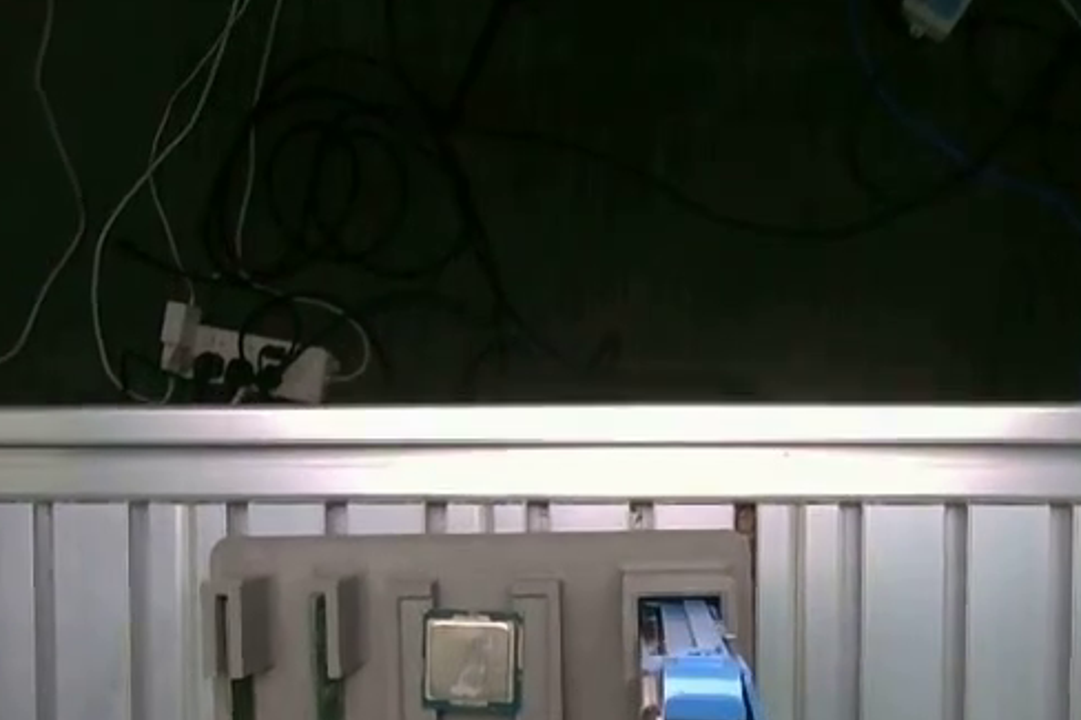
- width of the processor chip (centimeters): 3.4
